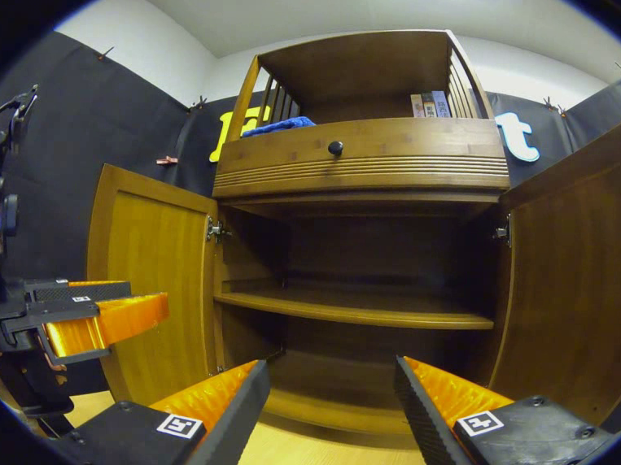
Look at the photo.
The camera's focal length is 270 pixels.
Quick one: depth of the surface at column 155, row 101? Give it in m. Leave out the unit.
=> 0.931
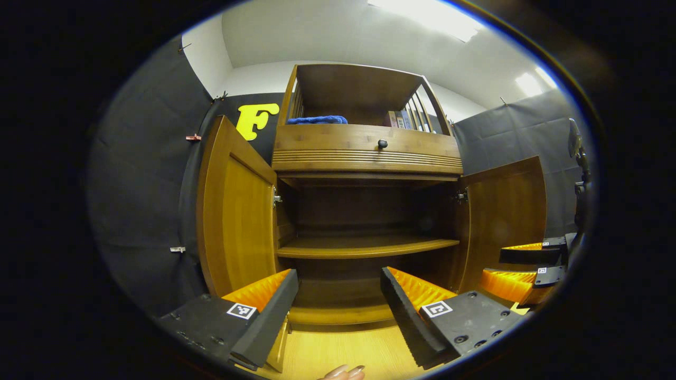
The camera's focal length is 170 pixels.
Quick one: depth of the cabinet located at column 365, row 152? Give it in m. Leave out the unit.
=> 0.415
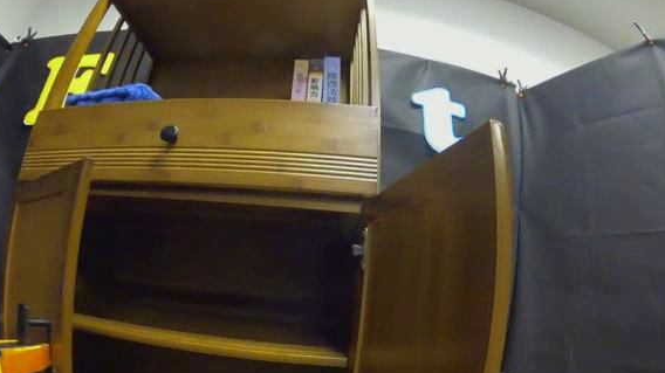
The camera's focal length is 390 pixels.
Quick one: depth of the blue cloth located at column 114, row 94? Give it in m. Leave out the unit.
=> 0.554
